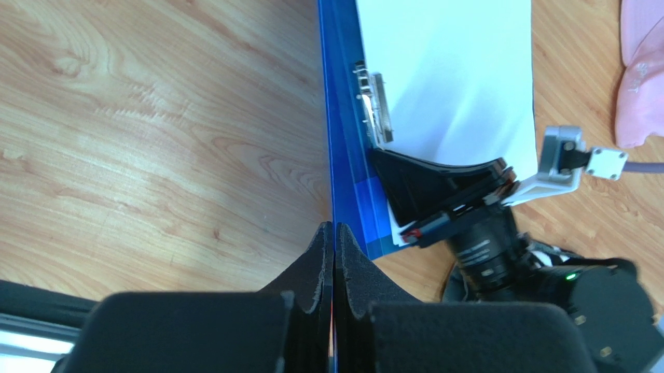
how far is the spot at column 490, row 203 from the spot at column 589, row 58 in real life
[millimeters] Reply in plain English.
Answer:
The spot at column 589, row 58 and the spot at column 490, row 203 are 338 millimeters apart.
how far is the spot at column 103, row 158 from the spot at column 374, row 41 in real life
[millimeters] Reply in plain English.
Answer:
The spot at column 374, row 41 and the spot at column 103, row 158 are 256 millimeters apart.
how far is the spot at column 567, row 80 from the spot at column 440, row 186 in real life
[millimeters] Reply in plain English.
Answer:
The spot at column 440, row 186 and the spot at column 567, row 80 are 290 millimeters apart.
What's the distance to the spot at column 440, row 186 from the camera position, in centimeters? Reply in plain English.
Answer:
The z-distance from the camera to the spot at column 440, row 186 is 30.7 centimeters.
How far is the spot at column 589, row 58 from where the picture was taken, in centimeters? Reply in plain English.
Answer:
The spot at column 589, row 58 is at a depth of 45.1 centimeters.
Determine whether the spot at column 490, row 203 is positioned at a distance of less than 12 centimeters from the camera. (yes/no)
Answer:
No
